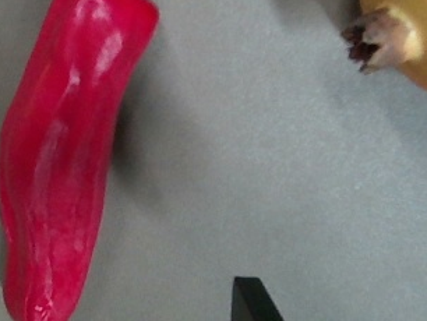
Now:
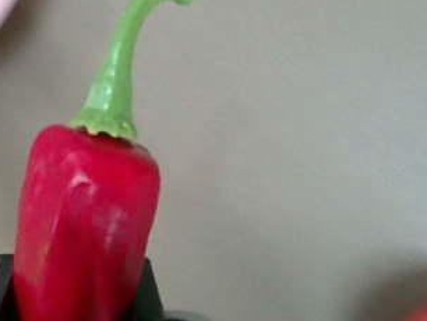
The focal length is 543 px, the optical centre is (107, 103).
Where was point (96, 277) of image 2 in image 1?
moved
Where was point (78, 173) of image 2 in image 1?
moved
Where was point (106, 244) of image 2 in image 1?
moved
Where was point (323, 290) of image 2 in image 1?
out of view
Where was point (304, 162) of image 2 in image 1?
out of view
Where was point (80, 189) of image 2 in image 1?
moved
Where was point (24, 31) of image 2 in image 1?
out of view
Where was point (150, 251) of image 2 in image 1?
out of view
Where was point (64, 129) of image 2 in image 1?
moved
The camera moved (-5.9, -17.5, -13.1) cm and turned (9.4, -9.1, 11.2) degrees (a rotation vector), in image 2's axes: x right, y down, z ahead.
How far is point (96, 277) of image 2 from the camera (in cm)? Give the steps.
Match in image 1: it moved, so can't triangulate
Depth by eye ≈ 11.7 cm
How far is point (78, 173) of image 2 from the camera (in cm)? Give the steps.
Match in image 1: it moved, so can't triangulate
Depth by eye ≈ 11.6 cm
